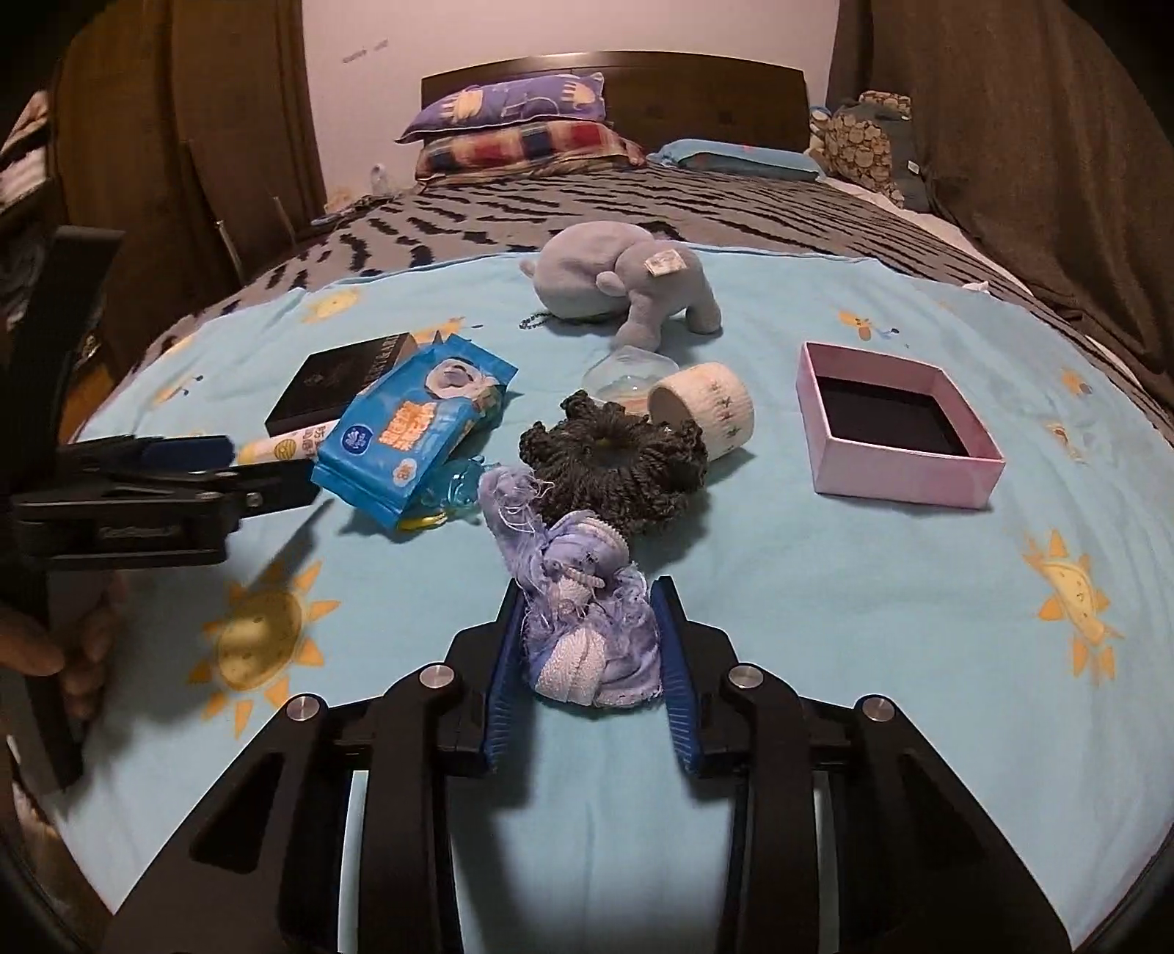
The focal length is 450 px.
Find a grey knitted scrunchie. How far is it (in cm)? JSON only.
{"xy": [617, 459], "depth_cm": 14.0}
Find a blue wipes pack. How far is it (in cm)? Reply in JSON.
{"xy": [412, 434], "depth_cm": 16.0}
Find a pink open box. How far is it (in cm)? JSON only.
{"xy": [899, 430], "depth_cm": 16.0}
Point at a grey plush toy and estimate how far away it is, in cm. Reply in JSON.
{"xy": [624, 283], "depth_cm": 21.3}
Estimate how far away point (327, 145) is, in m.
1.319
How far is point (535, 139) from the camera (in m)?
1.056
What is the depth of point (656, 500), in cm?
13.0
